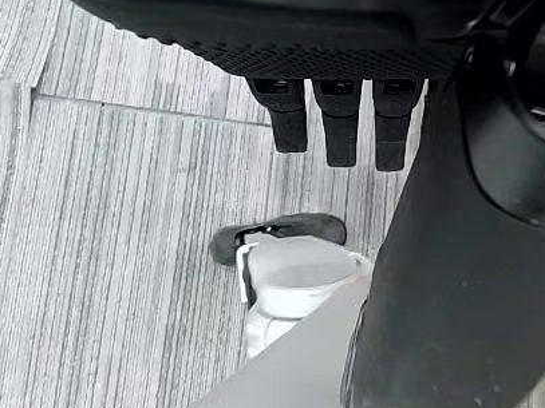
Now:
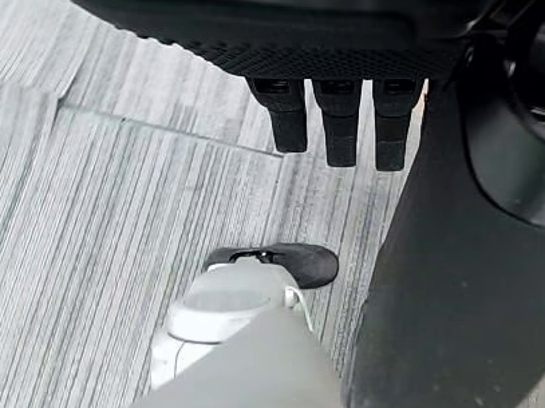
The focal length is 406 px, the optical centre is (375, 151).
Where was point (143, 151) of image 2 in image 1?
[129, 136]
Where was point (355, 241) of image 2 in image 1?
[360, 205]
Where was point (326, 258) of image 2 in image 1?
[332, 225]
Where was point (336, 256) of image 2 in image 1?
[342, 221]
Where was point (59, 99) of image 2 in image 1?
[32, 90]
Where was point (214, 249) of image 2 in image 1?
[218, 229]
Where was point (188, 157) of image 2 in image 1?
[176, 137]
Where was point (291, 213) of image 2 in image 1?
[291, 184]
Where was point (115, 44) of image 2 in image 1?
[82, 23]
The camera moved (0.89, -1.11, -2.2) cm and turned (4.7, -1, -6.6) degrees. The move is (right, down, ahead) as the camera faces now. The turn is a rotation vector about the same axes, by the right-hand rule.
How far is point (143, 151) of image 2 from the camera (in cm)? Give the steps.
In image 1: (129, 136)
Lens distortion: small
Without the rotation = (129, 136) rotated by (-4.7, 1, 6.6) degrees = (141, 142)
Parallax in y = 142 - 151 = -9 px, too small to triangulate
Estimated depth ≈ 58.1 cm
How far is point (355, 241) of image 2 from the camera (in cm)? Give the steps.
In image 1: (360, 205)
Lens distortion: small
Without the rotation = (360, 205) rotated by (-4.7, 1, 6.6) degrees = (359, 238)
Parallax in x = 359 - 355 = 4 px, too small to triangulate
Estimated depth ≈ 61.6 cm
